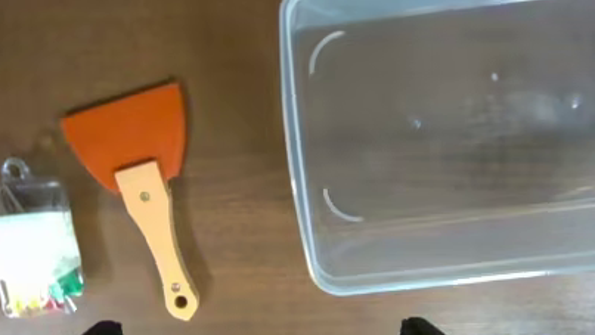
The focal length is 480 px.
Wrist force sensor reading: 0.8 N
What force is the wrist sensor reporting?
The wrist sensor is reporting 0.8 N.

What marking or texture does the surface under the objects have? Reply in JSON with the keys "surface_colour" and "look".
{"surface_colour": "brown", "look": "wood-like"}

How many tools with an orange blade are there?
Just one

Camera distance of the spot at [340, 40]?
about 36.8 centimetres

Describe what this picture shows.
An orange scraper with a pale handle lies on a brown surface between a large clear plastic bin and a small clear container with white and coloured contents.

Camera distance of the pale wooden handle at [143, 168]?
about 35.8 centimetres

How far from the camera would you say the spot at [338, 315] is?
about 39.5 centimetres

Tell me the distance from the viewpoint to the spot at [126, 307].
about 38.9 centimetres

